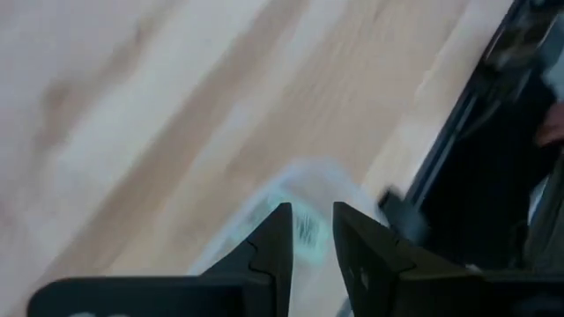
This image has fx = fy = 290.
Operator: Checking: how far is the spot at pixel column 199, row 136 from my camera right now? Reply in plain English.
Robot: About 186 millimetres.
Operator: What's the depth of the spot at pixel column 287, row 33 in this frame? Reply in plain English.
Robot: Somewhere near 206 millimetres.
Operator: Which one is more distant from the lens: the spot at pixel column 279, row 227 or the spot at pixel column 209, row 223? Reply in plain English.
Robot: The more distant is the spot at pixel column 209, row 223.
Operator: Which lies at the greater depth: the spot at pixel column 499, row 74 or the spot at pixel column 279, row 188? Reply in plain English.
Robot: The spot at pixel column 499, row 74.
